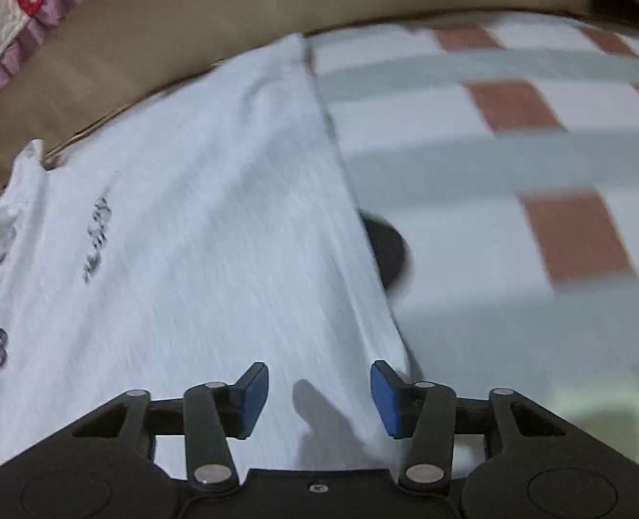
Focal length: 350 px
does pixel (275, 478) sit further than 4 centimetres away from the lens yes
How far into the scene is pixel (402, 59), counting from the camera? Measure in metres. 0.303 metres
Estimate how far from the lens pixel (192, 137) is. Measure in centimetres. 32.4 centimetres
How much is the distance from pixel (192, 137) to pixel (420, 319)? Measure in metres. 0.273 metres
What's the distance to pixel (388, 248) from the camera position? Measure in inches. 8.2 inches
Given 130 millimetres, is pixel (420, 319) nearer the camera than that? no
